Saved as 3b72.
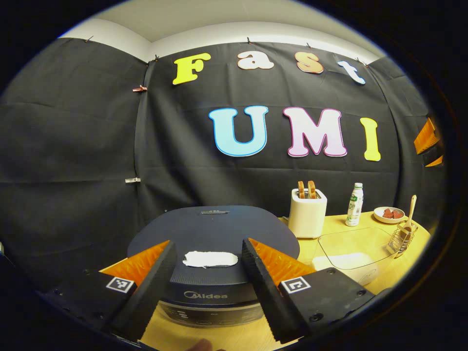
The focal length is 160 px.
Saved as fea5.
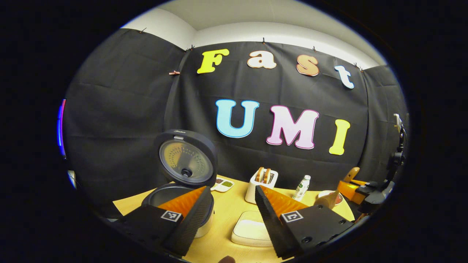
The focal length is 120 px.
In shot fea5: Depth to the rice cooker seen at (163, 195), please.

33.4 cm

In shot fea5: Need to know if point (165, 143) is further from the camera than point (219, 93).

nope

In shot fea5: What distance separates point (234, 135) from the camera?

86.1 cm

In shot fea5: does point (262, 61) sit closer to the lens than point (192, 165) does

nope

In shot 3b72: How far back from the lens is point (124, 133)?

74.8 cm

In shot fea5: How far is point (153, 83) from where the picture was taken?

74.7 cm

